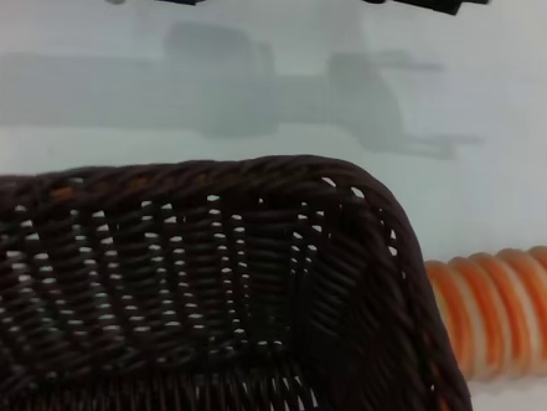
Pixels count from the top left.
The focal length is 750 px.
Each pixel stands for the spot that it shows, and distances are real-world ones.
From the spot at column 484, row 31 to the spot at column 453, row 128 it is 115 mm.
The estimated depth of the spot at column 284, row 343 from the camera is 362 mm.
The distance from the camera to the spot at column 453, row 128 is 483 mm.
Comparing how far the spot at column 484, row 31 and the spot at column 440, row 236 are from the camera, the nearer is the spot at column 440, row 236.
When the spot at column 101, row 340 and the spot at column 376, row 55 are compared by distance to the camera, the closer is the spot at column 101, row 340.
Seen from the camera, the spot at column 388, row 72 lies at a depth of 503 mm.
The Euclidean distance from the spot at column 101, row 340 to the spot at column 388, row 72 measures 275 mm.
